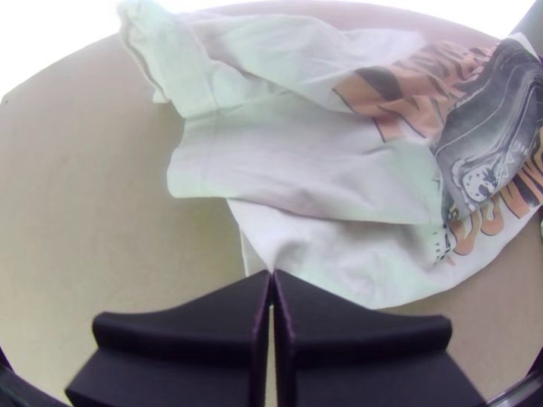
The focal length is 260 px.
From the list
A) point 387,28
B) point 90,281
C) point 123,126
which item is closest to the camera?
point 90,281

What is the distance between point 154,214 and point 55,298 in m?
0.127

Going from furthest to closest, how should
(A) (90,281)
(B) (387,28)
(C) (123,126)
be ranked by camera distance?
(B) (387,28) → (C) (123,126) → (A) (90,281)

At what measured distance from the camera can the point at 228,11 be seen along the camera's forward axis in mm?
271

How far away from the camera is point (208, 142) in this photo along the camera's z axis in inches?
7.63

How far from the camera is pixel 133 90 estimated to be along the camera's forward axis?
224 millimetres

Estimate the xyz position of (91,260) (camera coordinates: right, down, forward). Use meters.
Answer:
(-0.147, 0.045, 0.173)

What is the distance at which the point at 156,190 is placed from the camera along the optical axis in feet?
0.639

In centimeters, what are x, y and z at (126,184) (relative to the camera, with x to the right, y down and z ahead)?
(-12.1, -1.7, 19.5)

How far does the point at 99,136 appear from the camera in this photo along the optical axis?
0.206m

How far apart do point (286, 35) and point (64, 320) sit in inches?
11.88

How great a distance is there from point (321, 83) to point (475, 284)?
0.764ft

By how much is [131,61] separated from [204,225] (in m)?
0.215

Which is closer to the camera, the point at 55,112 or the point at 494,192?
the point at 494,192

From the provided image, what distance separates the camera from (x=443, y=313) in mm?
179

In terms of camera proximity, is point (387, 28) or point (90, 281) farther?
point (387, 28)

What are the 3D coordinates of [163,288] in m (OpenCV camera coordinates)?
(-0.079, 0.062, 0.173)

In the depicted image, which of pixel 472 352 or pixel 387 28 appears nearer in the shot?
pixel 472 352

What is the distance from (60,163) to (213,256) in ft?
0.608

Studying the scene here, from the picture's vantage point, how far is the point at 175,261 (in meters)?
0.180

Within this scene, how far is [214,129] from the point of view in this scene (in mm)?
196

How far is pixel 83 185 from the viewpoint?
7.52 inches
